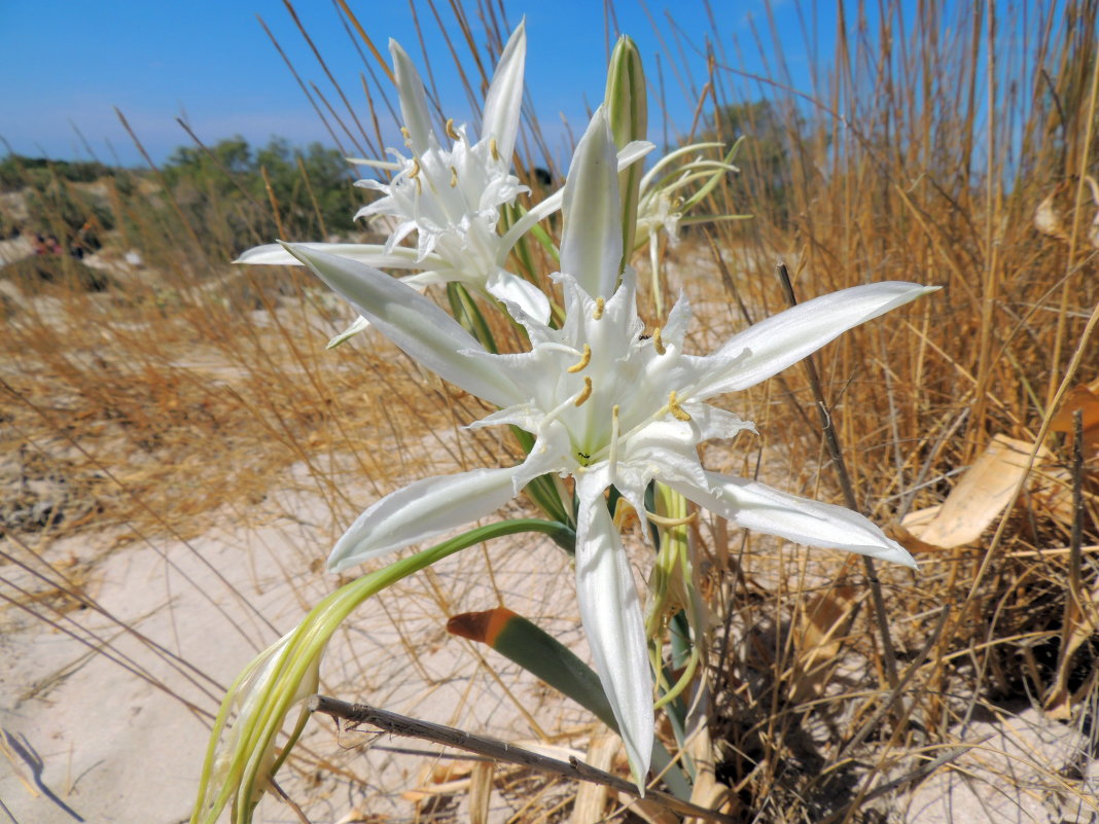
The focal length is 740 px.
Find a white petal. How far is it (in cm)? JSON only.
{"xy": [613, 628], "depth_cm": 11.8}
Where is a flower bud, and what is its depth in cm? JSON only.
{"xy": [628, 128], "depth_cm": 15.4}
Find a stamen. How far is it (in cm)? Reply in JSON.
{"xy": [613, 442], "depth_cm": 12.4}
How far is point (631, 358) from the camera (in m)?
0.134
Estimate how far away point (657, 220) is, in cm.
18.9
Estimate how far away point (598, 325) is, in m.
0.131
